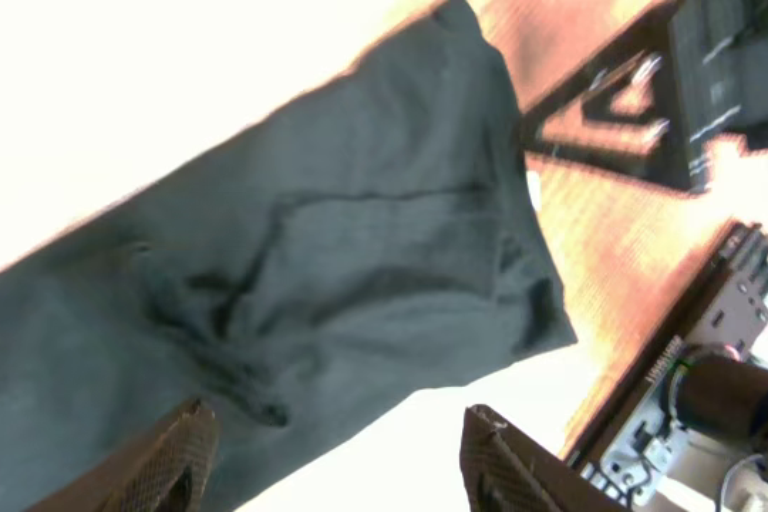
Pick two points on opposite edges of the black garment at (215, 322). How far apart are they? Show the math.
Physical span ≈ 18.7 cm
Opposite edges: (139, 194), (299, 465)
Span in pixels = √((299 − 139)² + (465 − 194)²) = 315 px
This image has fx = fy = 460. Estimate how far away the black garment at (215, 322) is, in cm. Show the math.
Distance = focal length × physical span ÷ span in pixels = 460 × 18.7 ÷ 315 = 27.3 cm
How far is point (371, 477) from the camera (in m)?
0.316
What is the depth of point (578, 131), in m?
0.323
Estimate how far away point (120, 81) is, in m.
0.239
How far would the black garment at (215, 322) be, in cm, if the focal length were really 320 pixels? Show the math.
Distance = focal length × physical span ÷ span in pixels = 320 × 18.7 ÷ 315 = 19.0 cm
